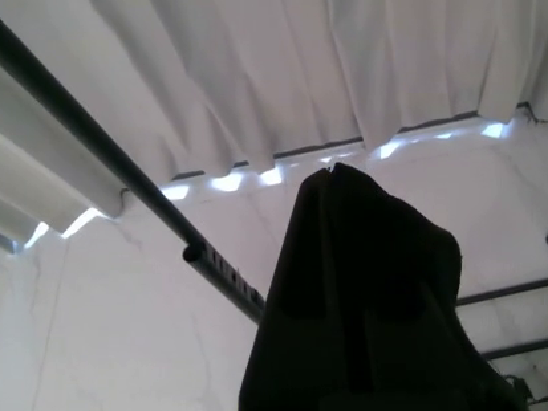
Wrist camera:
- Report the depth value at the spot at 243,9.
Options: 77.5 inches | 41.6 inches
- 41.6 inches
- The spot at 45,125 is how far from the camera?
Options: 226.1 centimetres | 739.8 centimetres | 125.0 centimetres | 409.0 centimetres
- 125.0 centimetres
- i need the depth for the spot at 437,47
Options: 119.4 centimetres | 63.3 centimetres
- 119.4 centimetres
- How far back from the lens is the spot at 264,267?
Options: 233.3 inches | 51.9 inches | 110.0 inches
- 51.9 inches
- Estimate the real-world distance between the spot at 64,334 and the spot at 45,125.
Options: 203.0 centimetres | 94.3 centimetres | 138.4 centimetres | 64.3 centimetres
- 64.3 centimetres
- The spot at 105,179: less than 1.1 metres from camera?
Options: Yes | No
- No
